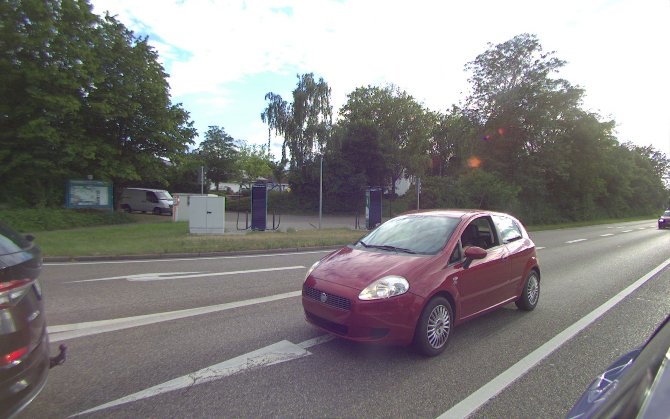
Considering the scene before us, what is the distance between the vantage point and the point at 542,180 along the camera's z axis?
32176mm

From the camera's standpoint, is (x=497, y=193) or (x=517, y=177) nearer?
(x=497, y=193)

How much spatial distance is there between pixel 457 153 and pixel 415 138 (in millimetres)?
14657

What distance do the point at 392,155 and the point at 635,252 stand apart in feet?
85.8

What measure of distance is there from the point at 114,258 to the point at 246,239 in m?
4.84

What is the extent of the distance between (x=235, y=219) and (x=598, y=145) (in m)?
36.9

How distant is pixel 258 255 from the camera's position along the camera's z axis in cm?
1020

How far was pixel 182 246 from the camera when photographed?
10.8 meters

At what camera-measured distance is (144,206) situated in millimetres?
27456

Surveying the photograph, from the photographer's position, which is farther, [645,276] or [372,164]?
[372,164]

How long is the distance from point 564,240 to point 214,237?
15.4 meters

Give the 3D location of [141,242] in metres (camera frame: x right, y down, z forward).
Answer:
(-6.58, 1.23, 12.03)

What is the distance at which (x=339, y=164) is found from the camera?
1440 inches

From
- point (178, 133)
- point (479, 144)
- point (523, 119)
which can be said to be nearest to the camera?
point (178, 133)

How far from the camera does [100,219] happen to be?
62.1ft

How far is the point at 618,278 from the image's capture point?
7.34 metres

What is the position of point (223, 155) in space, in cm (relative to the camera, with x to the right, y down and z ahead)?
(-1465, -655, 4762)

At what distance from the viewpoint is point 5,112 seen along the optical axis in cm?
1677

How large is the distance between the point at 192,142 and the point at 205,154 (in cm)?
2299

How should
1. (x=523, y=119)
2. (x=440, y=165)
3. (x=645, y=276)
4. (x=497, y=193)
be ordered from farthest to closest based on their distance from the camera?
(x=440, y=165) > (x=523, y=119) > (x=497, y=193) > (x=645, y=276)

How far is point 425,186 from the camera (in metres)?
24.6

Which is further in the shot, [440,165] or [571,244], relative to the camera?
[440,165]

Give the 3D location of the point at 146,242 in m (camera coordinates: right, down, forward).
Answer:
(-6.45, 1.23, 12.13)
